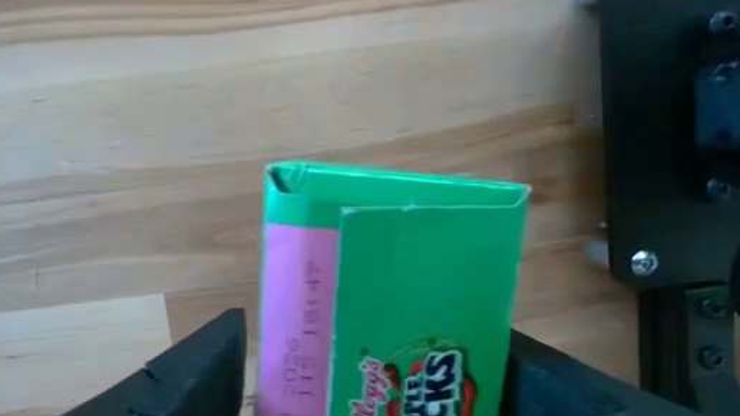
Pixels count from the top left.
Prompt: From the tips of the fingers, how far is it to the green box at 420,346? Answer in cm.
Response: My estimate: 4.1 centimetres.

